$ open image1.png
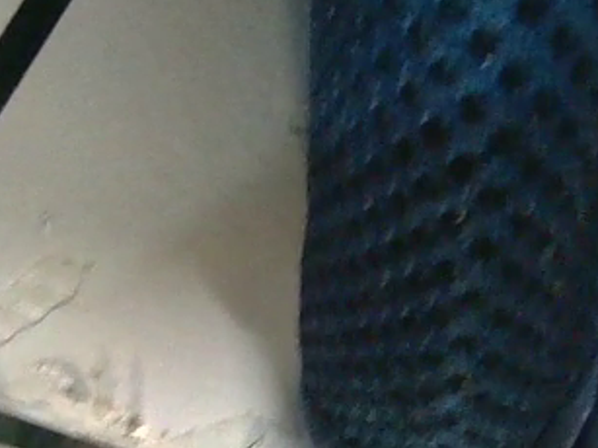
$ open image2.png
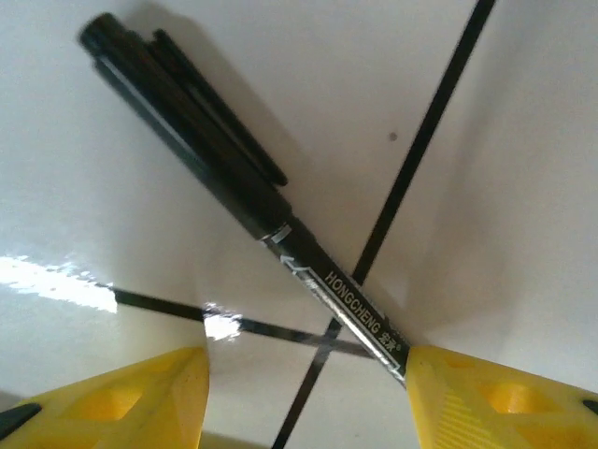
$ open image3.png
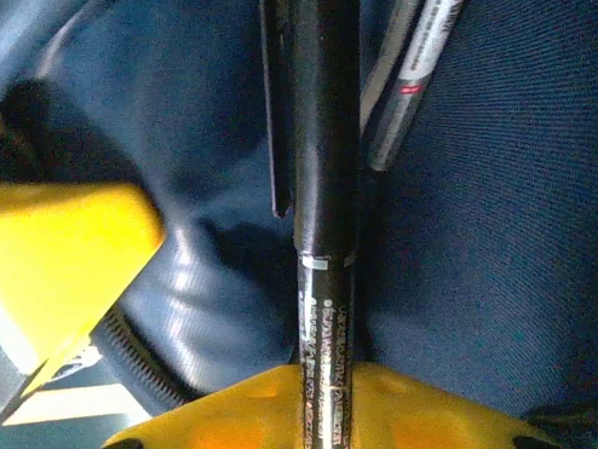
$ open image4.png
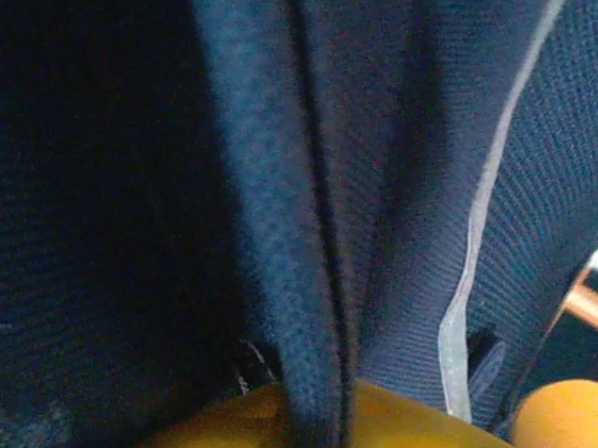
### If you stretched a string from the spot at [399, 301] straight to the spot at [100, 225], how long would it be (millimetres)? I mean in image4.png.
Somewhere around 63 millimetres.

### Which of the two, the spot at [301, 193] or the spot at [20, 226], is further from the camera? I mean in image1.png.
The spot at [301, 193] is further away.

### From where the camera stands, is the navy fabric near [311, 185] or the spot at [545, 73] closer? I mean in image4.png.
The navy fabric near [311, 185] is closest.

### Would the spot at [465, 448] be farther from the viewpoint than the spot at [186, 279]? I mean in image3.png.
No.

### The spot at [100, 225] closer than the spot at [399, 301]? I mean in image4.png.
Yes.

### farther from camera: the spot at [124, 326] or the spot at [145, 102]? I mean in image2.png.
My answer is the spot at [124, 326].

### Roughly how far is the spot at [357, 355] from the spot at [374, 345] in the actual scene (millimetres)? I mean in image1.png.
Looks like 3 millimetres.

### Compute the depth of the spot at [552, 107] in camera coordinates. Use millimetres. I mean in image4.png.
The spot at [552, 107] sits about 116 millimetres away.

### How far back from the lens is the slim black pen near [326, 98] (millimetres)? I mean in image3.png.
Around 66 millimetres.

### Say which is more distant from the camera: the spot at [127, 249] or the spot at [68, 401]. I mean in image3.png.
The spot at [68, 401] is more distant.

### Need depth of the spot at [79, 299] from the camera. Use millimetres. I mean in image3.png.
Close to 103 millimetres.

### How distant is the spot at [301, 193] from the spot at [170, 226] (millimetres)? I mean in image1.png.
Estimated: 20 millimetres.

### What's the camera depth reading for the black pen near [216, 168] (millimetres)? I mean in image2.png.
I'd say 70 millimetres.

